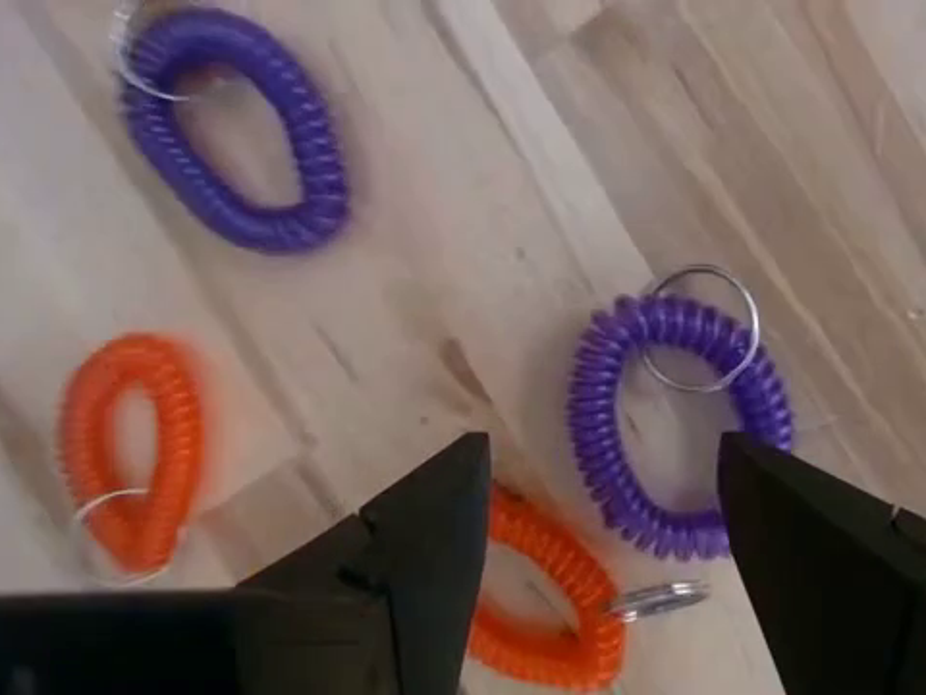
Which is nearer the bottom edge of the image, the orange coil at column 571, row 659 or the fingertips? The orange coil at column 571, row 659 is closer to the bottom edge than the fingertips.
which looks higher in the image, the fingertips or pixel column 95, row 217 Pixel column 95, row 217 is higher in the image.
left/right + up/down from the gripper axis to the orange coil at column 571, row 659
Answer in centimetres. The alignment correction needed for the orange coil at column 571, row 659 in the tool frame is 0.6 centimetres left and 5.6 centimetres down.
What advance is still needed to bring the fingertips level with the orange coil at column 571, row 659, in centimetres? The approach depth from the fingertips to the orange coil at column 571, row 659 is about 0.9 centimetres.
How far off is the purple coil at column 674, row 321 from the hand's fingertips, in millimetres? The separation between the fingertips and the purple coil at column 674, row 321 measures 31 millimetres.
